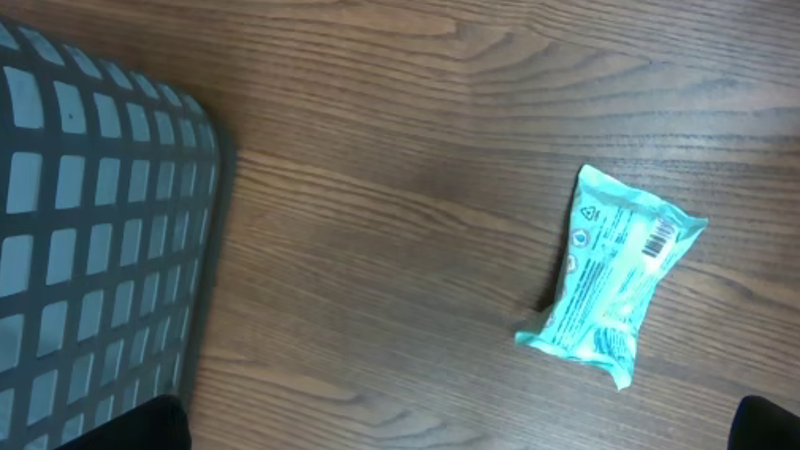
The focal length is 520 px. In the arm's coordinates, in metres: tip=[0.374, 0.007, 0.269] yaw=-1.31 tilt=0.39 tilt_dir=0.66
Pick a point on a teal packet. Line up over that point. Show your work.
Teal packet: at (634, 233)
Where the gripper would land: (509, 255)
Gap right in the image ≈ 0.081 m
Gap up in the image ≈ 0.019 m
Image right, in the arm's axes = (cos(yaw), sin(yaw)) = (cos(-1.31), sin(-1.31)) = (0.258, -0.966)
Image up, in the arm's axes = (-sin(yaw), cos(yaw)) = (0.966, 0.258)
Move = gap right × image right + gap up × image up = 0.081 × (0.258, -0.966) + 0.019 × (0.966, 0.258) = (0.039, -0.073) m
Goal = tip + move = (0.374, 0.007) + (0.039, -0.073) = (0.413, -0.066) m
Distance to move = √(0.039² + (-0.073)²) = 0.083 m
Lined up before moving (within 0.02 m)? 0.083 ≥ 0.02, so no
